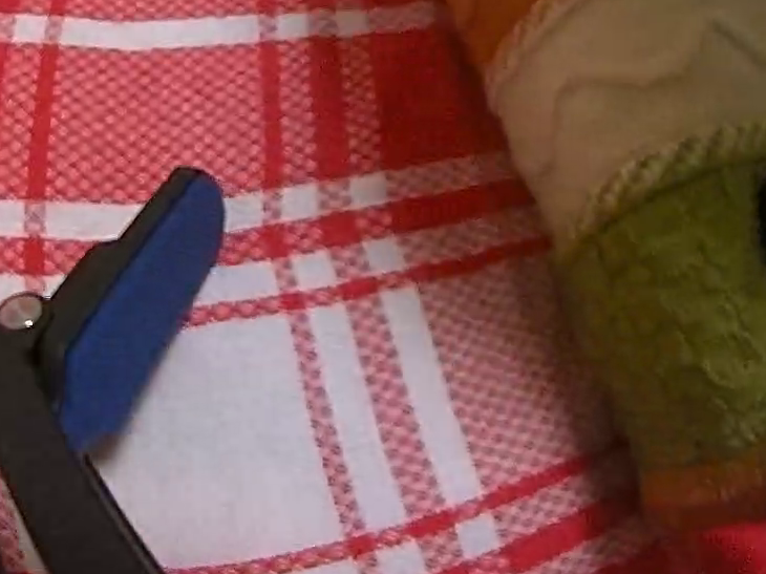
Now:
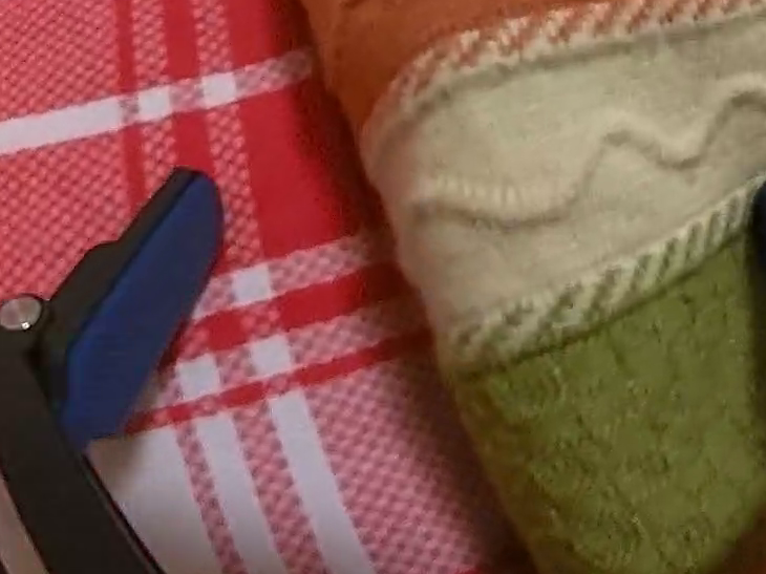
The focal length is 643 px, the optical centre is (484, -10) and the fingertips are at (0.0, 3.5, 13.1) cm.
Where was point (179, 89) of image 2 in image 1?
[315, 18]
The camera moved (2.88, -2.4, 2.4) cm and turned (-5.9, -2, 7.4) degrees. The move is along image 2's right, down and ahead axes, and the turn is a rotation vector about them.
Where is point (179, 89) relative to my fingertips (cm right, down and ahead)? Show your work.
In image 1: (315, 18)
Lens distortion: too large to triangulate
Depth by eye ~ 11.9 cm
Right of the camera ~ -6.2 cm
Down from the camera ~ 2.0 cm
Offset = (right, down, depth) - fingertips = (-6.2, 2.0, 11.9) - (0.0, 3.5, 13.1) = (-6.2, -1.5, -1.2) cm
Is that point where the fingertips would close? no
